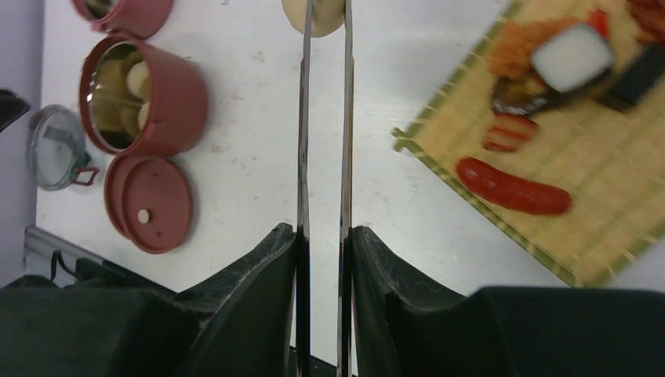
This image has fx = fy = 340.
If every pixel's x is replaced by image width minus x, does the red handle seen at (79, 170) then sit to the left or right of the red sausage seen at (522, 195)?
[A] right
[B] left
A
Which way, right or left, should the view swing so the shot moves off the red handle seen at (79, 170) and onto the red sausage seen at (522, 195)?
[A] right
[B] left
A
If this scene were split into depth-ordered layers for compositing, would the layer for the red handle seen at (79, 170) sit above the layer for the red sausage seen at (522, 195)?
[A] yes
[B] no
B
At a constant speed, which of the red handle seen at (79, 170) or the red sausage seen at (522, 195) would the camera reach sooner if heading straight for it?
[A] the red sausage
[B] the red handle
A
